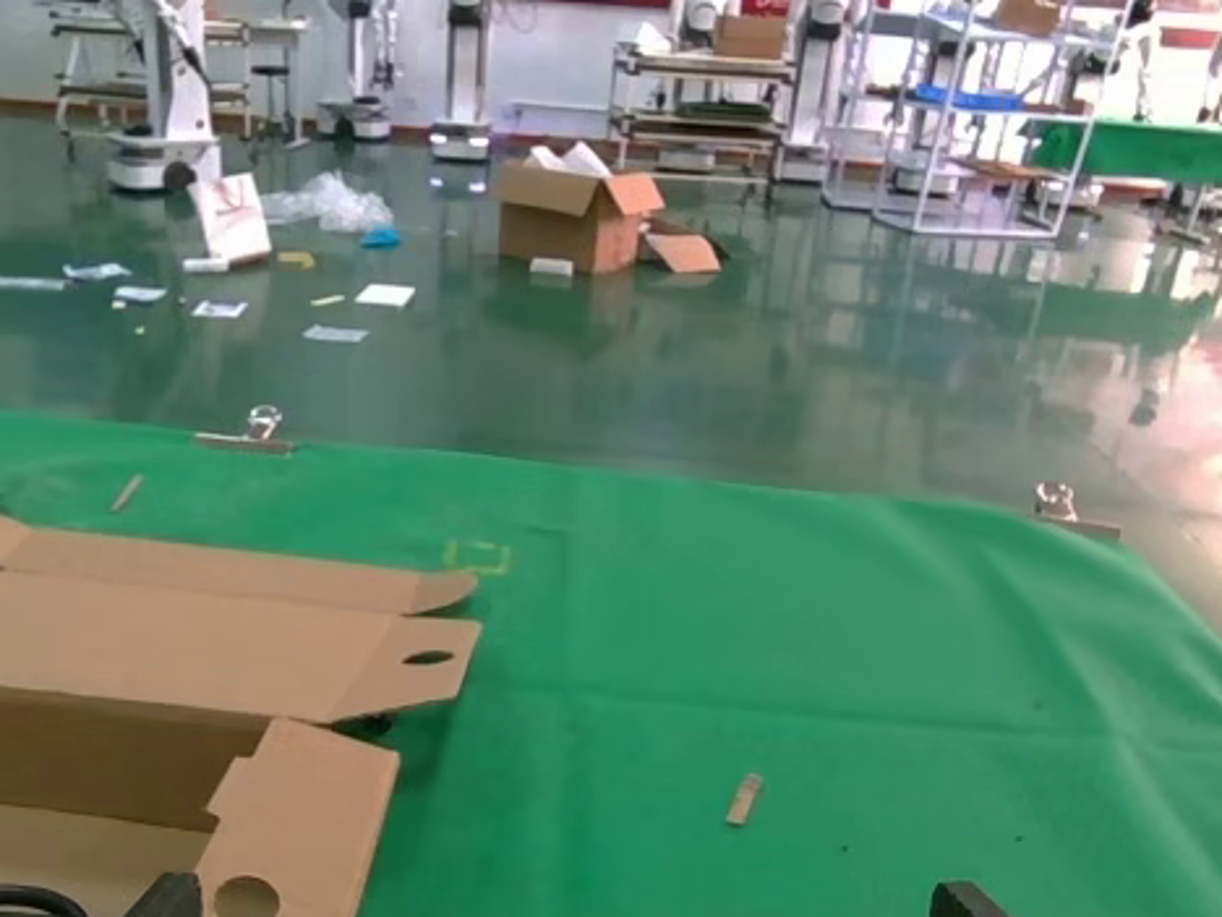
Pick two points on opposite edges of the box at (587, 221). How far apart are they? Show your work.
Real size ~ 55.9 cm
Edges: (502, 215), (640, 225)
Size in pixels = sqrt((640 - 502)**2 + (225 - 215)**2) = 138 px
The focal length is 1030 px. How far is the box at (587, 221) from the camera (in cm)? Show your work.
Distance = focal length * real size / size in pixels = 1030 * 55.9 / 138 = 417.2 cm
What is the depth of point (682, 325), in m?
3.611
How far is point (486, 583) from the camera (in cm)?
60.1
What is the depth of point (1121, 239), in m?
4.998
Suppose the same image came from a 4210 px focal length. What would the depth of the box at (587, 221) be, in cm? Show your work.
Distance = focal length * real size / size in pixels = 4210 * 55.9 / 138 = 1705.4 cm
